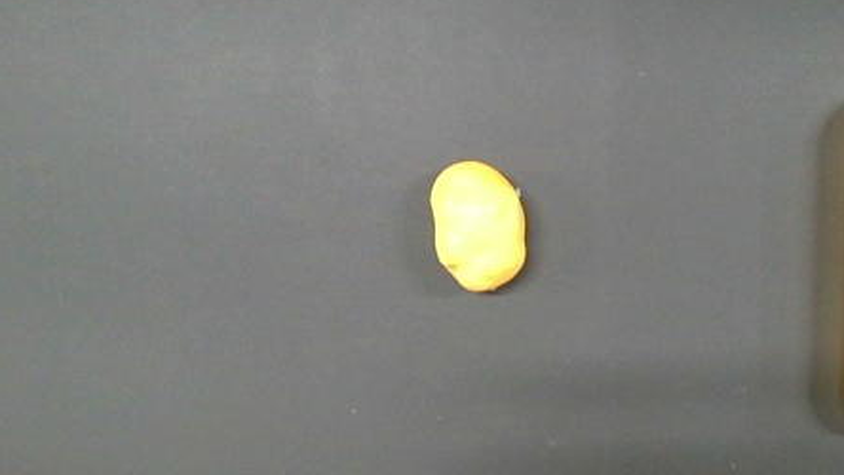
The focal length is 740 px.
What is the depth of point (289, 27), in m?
0.540
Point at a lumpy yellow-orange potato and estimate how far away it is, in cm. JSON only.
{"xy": [476, 202], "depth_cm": 51.6}
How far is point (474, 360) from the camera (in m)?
0.579
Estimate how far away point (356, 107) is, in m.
0.550
